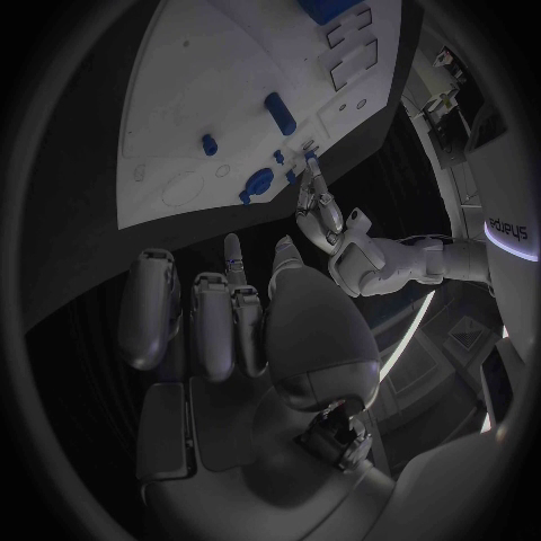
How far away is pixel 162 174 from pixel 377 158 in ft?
5.227

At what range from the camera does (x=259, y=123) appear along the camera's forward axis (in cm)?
14.0

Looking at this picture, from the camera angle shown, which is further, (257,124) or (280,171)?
(280,171)

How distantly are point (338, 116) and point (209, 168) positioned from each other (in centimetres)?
22.9

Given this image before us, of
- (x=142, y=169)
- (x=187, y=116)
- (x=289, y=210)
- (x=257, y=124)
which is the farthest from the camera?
(x=289, y=210)

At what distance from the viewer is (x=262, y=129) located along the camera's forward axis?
0.150 metres

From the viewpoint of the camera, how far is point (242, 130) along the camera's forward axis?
0.137m

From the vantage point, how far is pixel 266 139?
189 millimetres

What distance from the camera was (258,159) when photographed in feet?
0.742

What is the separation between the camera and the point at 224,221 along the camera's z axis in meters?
0.387

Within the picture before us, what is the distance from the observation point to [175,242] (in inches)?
12.12

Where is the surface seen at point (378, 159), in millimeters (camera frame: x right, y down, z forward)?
(1007, -806, 1010)

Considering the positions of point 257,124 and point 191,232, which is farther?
point 191,232

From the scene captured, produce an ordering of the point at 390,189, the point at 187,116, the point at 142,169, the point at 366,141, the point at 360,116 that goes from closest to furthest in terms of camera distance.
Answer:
the point at 187,116, the point at 142,169, the point at 360,116, the point at 366,141, the point at 390,189

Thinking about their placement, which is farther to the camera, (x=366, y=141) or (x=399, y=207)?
(x=399, y=207)

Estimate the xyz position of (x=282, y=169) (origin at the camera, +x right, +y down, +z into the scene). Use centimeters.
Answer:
(3.4, -17.7, 30.3)

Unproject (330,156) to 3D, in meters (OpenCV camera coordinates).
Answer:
(0.182, -0.261, 0.362)

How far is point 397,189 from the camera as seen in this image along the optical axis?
3.484 ft

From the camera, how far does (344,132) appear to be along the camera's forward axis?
0.855 ft

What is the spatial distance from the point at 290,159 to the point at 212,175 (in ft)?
0.546

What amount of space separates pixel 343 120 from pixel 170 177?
299 millimetres

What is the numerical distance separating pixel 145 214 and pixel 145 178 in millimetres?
60

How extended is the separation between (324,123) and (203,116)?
0.667 feet
